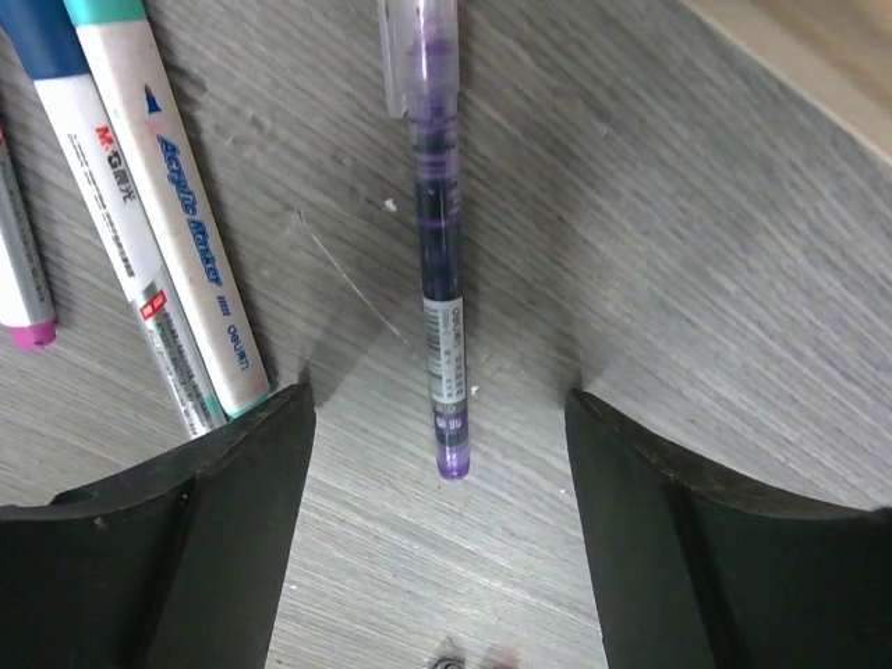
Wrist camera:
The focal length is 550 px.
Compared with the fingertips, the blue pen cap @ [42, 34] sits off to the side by 7.0 centimeters to the left.
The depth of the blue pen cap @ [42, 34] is 9.7 centimeters.
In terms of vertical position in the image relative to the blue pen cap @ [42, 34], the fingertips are further down.
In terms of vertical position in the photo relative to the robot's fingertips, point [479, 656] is further down.
